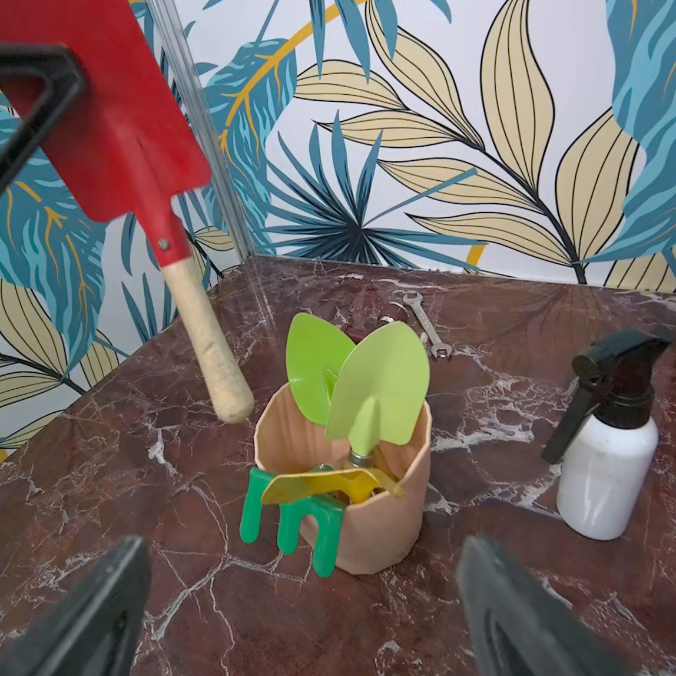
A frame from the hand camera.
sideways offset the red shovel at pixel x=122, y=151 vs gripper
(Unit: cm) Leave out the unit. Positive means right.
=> -8.6
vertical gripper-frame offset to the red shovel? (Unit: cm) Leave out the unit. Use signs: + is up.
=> 7.5
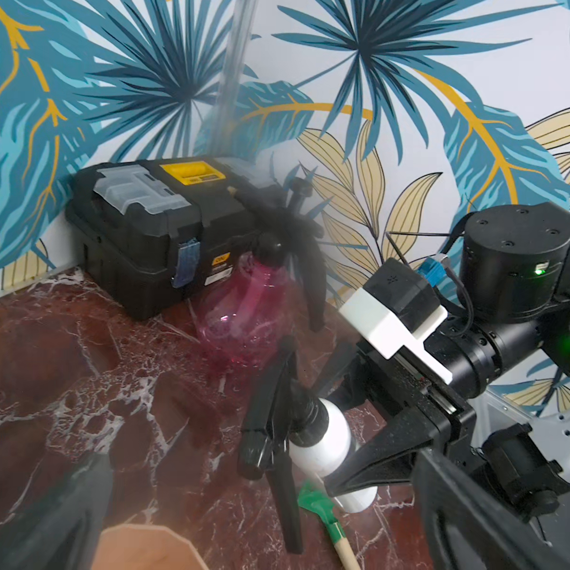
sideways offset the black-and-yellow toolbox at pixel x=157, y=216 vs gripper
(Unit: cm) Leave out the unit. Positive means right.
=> -14.7
